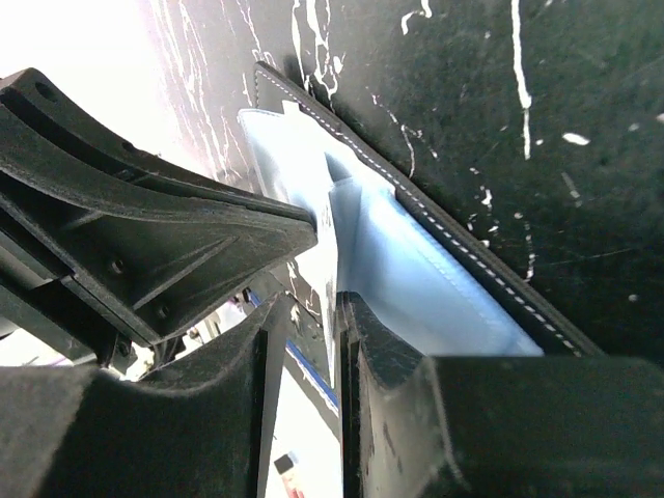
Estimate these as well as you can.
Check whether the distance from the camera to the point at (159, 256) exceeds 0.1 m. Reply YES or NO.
YES
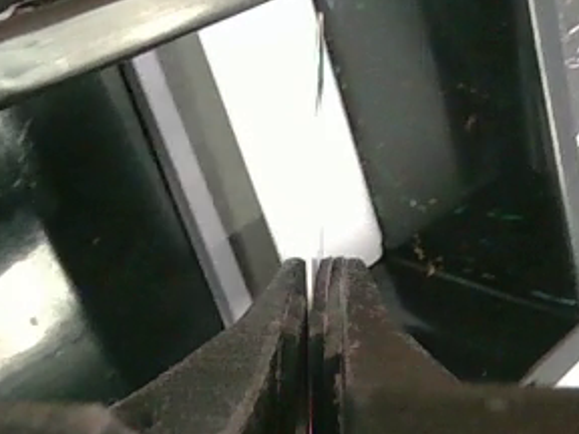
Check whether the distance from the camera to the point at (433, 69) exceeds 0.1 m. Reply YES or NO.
YES
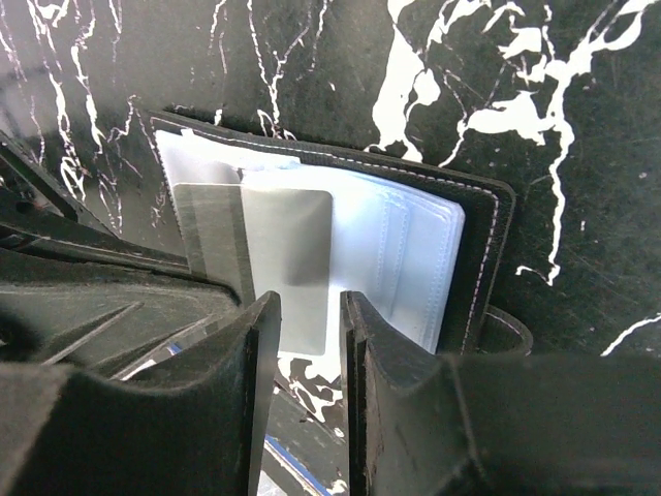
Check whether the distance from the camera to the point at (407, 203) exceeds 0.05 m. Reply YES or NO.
YES
